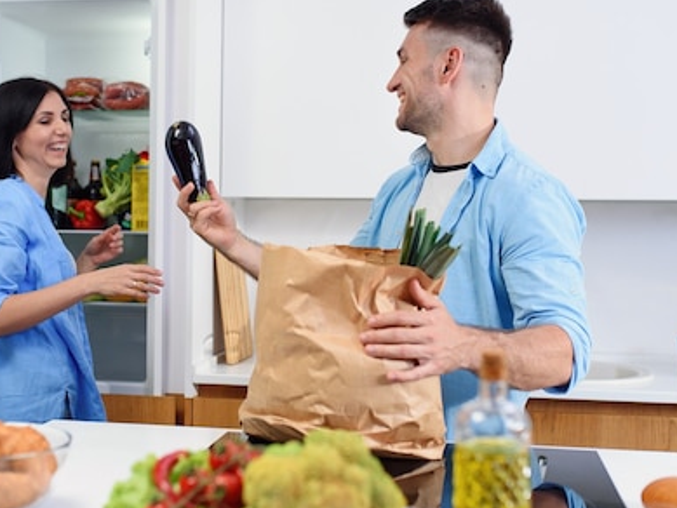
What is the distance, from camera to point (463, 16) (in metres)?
1.87

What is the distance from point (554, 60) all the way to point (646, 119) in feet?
0.94

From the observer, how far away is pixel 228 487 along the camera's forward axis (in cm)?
81

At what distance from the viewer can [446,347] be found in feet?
4.16

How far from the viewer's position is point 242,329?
2731mm

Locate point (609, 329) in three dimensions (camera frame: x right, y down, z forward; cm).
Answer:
(81, 22, 294)

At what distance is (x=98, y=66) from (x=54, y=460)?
7.11 ft

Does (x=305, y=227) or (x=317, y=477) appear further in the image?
(x=305, y=227)

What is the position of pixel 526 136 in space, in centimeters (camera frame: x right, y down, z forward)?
(50, -31, 260)

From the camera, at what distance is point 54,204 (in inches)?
111

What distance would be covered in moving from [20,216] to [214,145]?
605 mm

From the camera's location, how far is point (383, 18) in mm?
2610

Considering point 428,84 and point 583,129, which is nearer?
point 428,84

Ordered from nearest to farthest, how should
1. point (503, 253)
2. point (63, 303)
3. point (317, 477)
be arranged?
point (317, 477) → point (503, 253) → point (63, 303)

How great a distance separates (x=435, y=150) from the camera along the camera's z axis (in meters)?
1.93

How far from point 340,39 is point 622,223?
39.9 inches

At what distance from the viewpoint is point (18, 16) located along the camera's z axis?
2.89 metres

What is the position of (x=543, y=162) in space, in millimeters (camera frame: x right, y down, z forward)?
(545, -243, 2608)

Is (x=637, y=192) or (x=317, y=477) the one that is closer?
(x=317, y=477)

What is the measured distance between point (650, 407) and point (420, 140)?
0.88 metres

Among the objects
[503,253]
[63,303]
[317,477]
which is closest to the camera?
[317,477]

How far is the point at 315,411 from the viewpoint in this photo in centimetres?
126

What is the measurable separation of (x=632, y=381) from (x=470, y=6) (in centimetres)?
106
